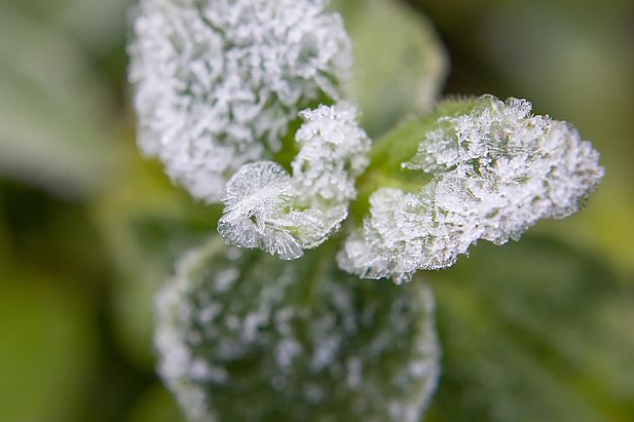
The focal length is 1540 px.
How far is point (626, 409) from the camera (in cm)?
9.5
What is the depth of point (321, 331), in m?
0.08
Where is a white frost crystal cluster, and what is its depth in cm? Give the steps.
Location: (474, 189)
Edge pixels: (340, 263), (576, 133)
Size in pixels = √((576 − 340)² + (263 − 133)²) = 269 px
Actual size ≈ 1.2 cm
Depth = focal length × actual size ÷ size in pixels = 1540 × 1.2 ÷ 269 = 6.9 cm
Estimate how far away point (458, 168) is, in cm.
7.1
